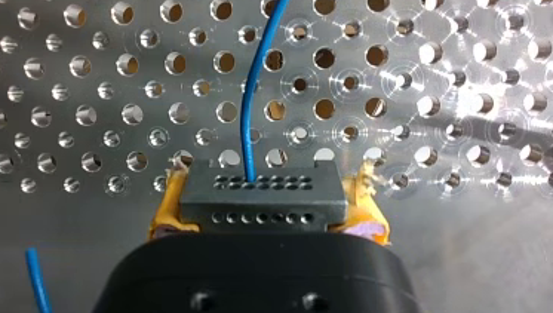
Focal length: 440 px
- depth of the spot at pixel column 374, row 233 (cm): 12.0
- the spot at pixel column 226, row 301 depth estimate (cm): 7.2
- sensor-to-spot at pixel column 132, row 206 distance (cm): 19.3
